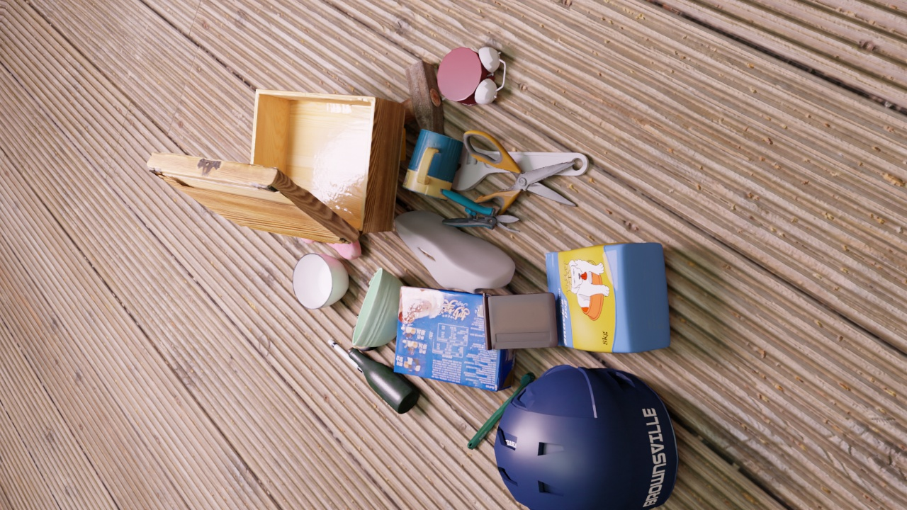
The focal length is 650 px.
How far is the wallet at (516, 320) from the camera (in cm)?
103.3
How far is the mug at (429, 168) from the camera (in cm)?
111.1
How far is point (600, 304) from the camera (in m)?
0.933
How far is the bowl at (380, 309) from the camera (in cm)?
120.2
